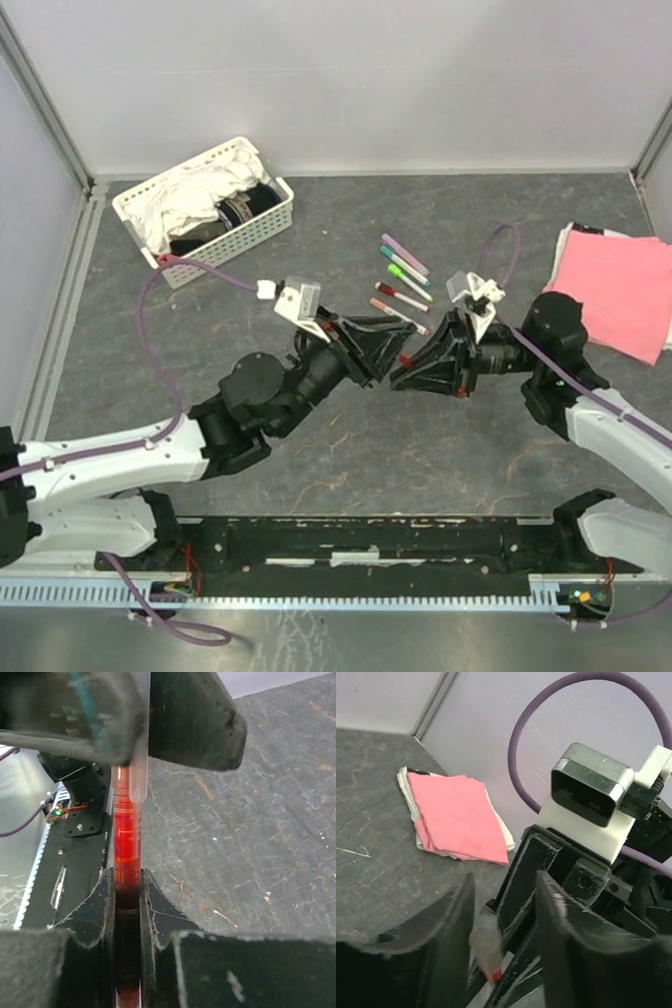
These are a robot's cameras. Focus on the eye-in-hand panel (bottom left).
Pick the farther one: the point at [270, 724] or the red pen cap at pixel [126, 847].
Farther: the point at [270, 724]

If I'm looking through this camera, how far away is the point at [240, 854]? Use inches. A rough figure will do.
Maybe 16 in.

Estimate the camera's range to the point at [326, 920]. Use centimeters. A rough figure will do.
Close to 34 cm.

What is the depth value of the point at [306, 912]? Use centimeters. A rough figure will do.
The point at [306, 912] sits about 35 cm away.

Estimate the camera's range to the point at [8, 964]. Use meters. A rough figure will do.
Roughly 0.03 m from the viewpoint.

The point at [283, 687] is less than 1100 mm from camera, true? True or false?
true

